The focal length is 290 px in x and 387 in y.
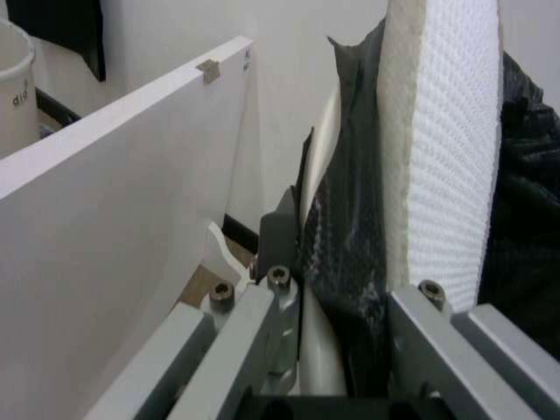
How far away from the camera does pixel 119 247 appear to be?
0.37 metres

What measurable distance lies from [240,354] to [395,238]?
6.1 centimetres

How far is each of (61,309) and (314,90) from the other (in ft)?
1.65

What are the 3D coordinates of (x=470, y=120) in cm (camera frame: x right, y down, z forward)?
(8.4, -2.9, 12.6)

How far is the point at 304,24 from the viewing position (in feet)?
1.83

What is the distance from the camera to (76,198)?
272 millimetres

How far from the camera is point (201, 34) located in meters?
0.64

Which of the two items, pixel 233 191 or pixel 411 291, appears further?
pixel 233 191

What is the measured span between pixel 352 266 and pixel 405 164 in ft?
0.10

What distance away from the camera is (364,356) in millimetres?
89

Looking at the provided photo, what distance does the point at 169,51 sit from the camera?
681mm

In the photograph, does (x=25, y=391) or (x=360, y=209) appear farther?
(x=25, y=391)

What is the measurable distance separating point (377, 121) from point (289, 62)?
1.754 feet

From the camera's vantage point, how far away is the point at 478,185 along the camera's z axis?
144mm

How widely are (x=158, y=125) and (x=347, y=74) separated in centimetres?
31.3

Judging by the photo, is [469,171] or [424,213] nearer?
[424,213]

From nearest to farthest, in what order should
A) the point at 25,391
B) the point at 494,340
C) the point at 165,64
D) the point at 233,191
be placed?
the point at 494,340 < the point at 25,391 < the point at 165,64 < the point at 233,191

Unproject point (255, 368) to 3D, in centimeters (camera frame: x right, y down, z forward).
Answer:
(-0.6, 3.2, 7.5)

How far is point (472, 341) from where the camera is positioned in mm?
79

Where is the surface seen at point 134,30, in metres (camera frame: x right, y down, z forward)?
(-0.350, -0.324, 0.690)

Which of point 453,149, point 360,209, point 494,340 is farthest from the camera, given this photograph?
point 453,149

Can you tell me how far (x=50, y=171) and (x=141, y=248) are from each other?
7.85 inches

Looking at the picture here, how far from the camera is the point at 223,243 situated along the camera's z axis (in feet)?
2.37
